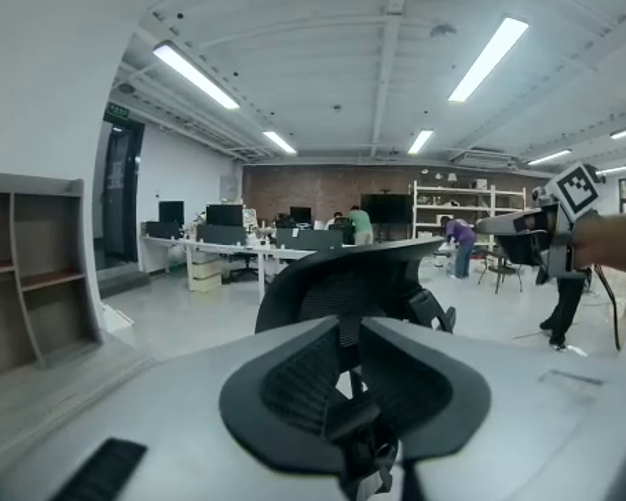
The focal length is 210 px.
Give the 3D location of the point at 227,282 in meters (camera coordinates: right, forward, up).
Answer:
(-1.482, 3.595, -0.581)

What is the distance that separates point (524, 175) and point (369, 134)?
412.0 centimetres

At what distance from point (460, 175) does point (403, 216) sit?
1.72m

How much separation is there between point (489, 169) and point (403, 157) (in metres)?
2.15

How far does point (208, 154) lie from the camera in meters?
4.44

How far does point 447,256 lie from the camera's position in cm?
395.3

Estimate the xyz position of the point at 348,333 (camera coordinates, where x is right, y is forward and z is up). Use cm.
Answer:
(4.5, 27.0, -11.2)

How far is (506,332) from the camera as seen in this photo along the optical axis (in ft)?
5.32

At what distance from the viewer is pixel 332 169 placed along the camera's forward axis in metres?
4.64

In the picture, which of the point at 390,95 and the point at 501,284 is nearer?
the point at 390,95

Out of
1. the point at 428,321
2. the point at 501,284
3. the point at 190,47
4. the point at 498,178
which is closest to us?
the point at 428,321

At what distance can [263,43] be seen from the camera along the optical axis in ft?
4.93

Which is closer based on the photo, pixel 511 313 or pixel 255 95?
pixel 511 313

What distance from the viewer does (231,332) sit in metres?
2.14

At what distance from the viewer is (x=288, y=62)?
1.82m

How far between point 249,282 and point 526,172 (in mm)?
6678

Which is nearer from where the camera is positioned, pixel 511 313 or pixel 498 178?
pixel 511 313

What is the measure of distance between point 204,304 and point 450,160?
549.4cm

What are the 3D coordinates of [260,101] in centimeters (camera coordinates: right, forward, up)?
(-89.0, 274.0, 229.2)

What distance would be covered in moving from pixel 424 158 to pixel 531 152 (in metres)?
2.68

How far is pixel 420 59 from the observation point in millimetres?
1464

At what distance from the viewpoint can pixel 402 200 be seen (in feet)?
13.71

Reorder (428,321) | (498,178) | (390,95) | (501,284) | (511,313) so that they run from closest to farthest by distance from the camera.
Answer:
1. (428,321)
2. (511,313)
3. (390,95)
4. (501,284)
5. (498,178)
